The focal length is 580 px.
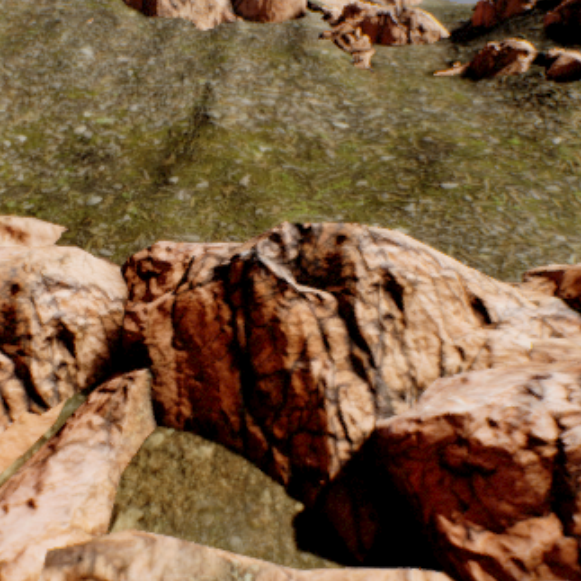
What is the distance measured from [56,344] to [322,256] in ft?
45.2

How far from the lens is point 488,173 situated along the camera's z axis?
1781 inches

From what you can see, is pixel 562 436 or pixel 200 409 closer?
pixel 562 436

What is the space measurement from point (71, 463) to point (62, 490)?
179 cm

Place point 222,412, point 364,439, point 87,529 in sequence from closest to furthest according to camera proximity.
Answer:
point 87,529 < point 364,439 < point 222,412

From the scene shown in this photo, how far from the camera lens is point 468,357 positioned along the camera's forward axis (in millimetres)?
27178

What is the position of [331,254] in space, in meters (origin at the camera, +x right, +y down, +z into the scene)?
(1.79, -1.72, 27.98)

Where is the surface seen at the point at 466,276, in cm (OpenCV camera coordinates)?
(855, -73, 3065)

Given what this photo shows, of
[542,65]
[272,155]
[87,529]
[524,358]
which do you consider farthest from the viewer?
[542,65]

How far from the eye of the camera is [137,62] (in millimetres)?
64405

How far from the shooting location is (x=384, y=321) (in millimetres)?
26413

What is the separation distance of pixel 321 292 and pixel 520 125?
34.8 m

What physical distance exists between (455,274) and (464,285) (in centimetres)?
99

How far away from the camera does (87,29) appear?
69047mm

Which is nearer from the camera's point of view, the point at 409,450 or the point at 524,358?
the point at 409,450

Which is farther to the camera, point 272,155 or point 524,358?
point 272,155

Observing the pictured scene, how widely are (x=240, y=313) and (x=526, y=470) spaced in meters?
12.7

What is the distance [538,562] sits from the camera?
19.0m

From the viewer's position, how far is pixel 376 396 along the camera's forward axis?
81.7 ft

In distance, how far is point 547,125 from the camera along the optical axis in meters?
52.0

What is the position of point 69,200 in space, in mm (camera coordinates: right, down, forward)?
(-17989, -7324, 44417)

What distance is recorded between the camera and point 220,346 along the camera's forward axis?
2628 cm

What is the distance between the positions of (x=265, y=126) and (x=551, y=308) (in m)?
31.2
